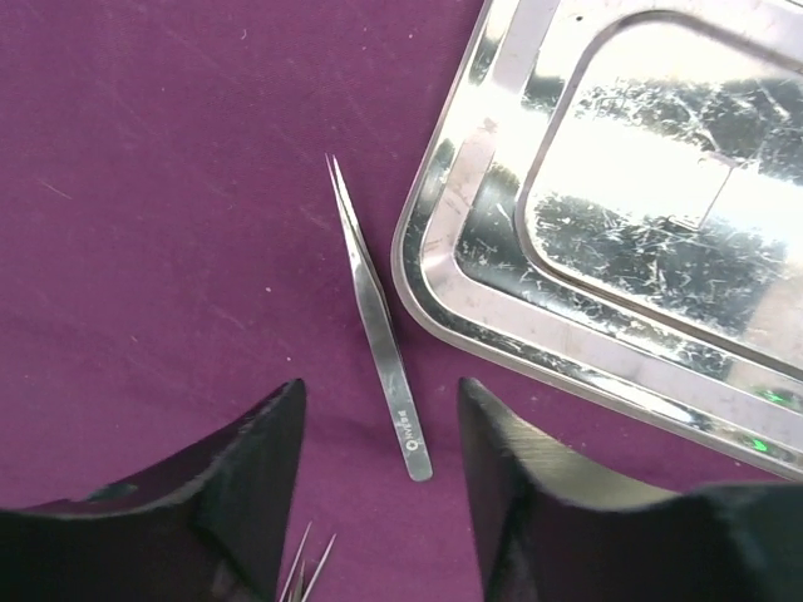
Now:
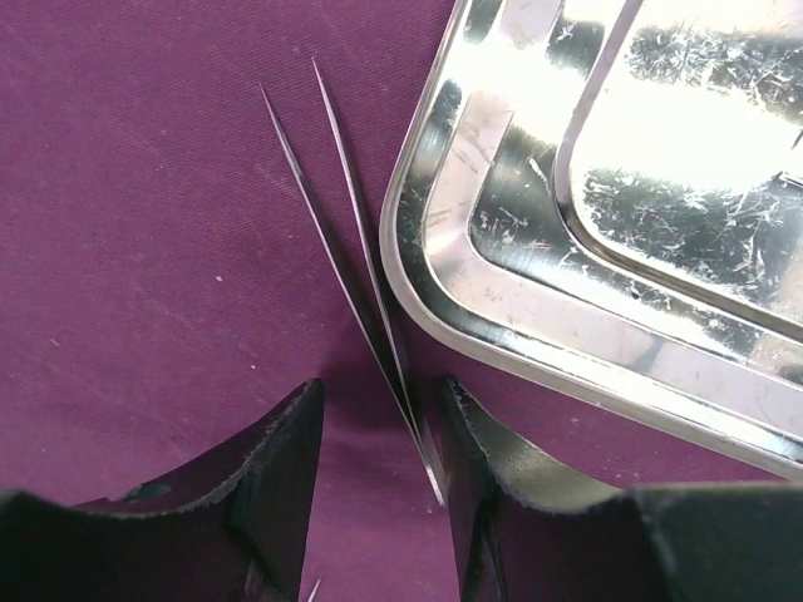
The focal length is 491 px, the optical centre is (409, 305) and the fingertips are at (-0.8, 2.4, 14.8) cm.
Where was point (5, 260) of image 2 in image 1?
[105, 274]
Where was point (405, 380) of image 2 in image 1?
[407, 368]
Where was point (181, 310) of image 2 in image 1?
[236, 314]
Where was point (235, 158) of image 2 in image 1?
[285, 201]
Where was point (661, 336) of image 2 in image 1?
[596, 334]
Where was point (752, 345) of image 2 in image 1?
[662, 340]
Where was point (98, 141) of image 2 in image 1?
[185, 188]
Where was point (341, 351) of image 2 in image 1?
[357, 347]
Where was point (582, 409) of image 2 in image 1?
[540, 389]
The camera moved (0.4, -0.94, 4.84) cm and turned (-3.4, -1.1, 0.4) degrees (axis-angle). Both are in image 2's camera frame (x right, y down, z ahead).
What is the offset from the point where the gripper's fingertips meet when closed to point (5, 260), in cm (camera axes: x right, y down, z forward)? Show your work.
Same point in image 1: (105, 274)
Lens distortion: small
Without the rotation = (105, 274) rotated by (3.4, 1.1, -0.4) degrees = (116, 247)
Parallax in x = 116 - 5 = 111 px
Pixels from centre = 116 - 409 = -293 px
Depth = (focal length * move right - pixels from centre * move ahead) / parallax = (491 * 0.4 - (-293) * 4.84) / 111 = (196.4 - (-1418.12)) / 111 = 1614.52 / 111 = 14.5 cm
Right of the camera ~ -12.1 cm
Down from the camera ~ -1.4 cm
From the fingertips = (right, down, depth) - fingertips = (-12.1, -1.4, 14.5) - (-0.8, 2.4, 14.8) = (-11.3, -3.8, -0.3) cm
Between the fingers? no
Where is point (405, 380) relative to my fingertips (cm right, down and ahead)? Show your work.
Same point in image 1: (407, 368)
Lens distortion: small
Without the rotation = (407, 368) rotated by (3.4, 1.1, -0.4) degrees = (417, 339)
Parallax in y = 339 - 380 = -41 px
Pixels from centre = 339 - 305 = 34 px
Depth = (focal length * move down - pixels from centre * move ahead) / parallax = (491 * (-0.94) - 34 * 4.84) / (-41) = (-461.54 - 164.56) / (-41) = -626.1 / (-41) = 15.3 cm
Right of the camera = (x - centre x) * depth / focal length = (405 - 409) * 15.3 / 491 = -0.1 cm
Down from the camera = (y - centre y) * depth / focal length = (380 - 305) * 15.3 / 491 = 2.3 cm
From the fingertips = (right, down, depth) - fingertips = (-0.1, 2.3, 15.3) - (-0.8, 2.4, 14.8) = (0.7, -0.1, 0.5) cm
Between the fingers? yes
